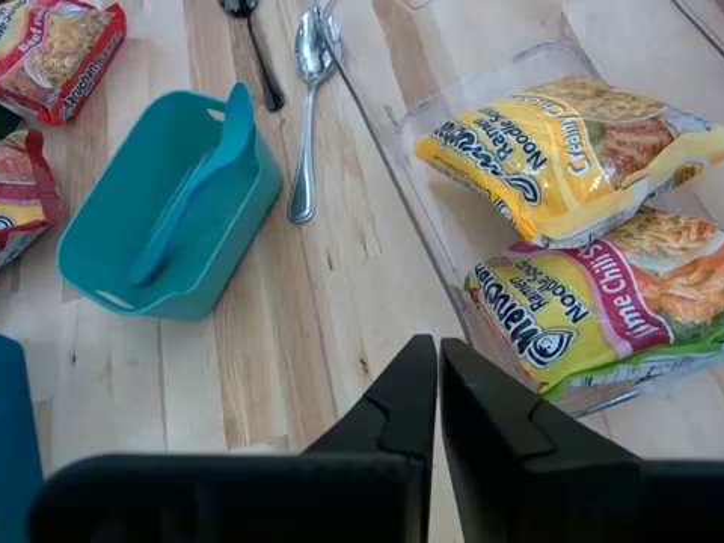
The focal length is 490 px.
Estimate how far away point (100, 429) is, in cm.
34.5
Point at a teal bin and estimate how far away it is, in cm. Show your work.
Location: (175, 133)
Endpoints: (107, 166), (246, 246)
Size in pixels = √((246 − 107)² + (246 − 166)²) = 160 px
Actual size ≈ 11.4 cm
Depth = focal length × actual size / size in pixels = 490 × 11.4 / 160 = 34.9 cm
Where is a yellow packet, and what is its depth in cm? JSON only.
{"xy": [578, 148], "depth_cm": 23.1}
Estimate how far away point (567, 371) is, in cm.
18.0
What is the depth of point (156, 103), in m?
0.347
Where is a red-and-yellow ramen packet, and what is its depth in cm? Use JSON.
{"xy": [608, 309], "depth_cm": 19.6}
